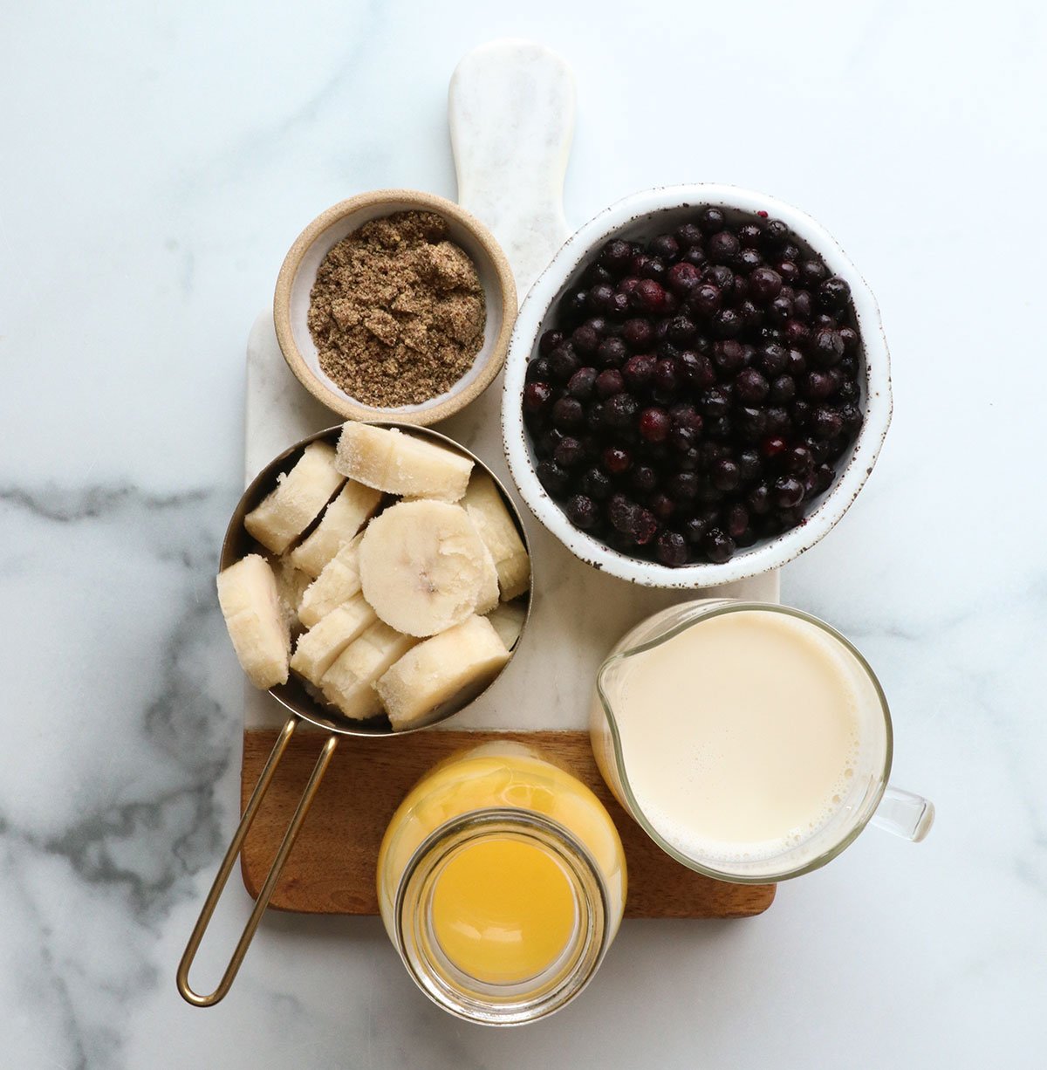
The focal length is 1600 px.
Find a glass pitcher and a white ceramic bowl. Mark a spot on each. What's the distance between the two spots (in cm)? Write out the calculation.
Glass pitcher: at (801, 846), depth: about 48.5 cm
White ceramic bowl: at (646, 225), depth: about 49.8 cm
Gap across the image: about 19.7 cm
Depth gap = 49.8 - 48.5 = 1.3 cm
Total distance = sqrt(gap across the image^2 + depth gap^2) = sqrt(19.7^2 + 1.3^2) = 19.7 cm
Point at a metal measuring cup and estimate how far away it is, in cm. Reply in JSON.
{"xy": [301, 713], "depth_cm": 49.7}
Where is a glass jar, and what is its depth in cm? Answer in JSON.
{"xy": [502, 884], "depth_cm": 47.9}
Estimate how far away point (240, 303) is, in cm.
55.5
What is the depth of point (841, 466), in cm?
49.4
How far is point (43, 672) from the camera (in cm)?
55.6
